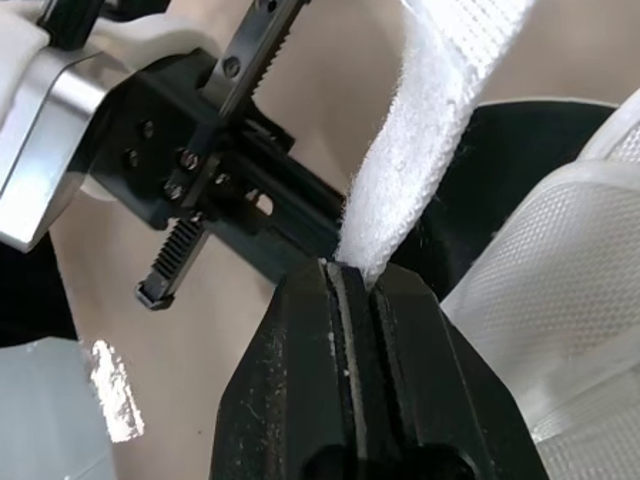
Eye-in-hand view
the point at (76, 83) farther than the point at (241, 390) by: 0.04 meters
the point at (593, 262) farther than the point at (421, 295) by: 0.04 meters
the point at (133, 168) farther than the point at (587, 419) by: 0.04 meters
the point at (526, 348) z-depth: 0.12 meters
